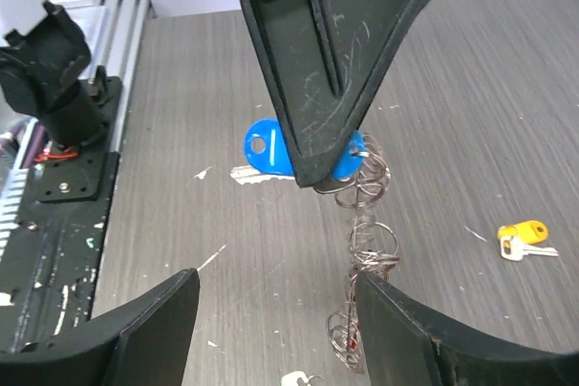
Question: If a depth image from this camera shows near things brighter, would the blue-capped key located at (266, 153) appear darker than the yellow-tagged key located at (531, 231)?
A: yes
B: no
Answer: B

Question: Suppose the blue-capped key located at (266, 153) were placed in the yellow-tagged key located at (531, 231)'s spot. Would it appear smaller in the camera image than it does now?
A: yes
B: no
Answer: A

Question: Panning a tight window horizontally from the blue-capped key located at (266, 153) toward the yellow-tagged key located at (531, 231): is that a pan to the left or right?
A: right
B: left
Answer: A

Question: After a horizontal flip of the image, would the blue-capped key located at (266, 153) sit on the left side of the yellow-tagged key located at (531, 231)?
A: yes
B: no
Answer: B

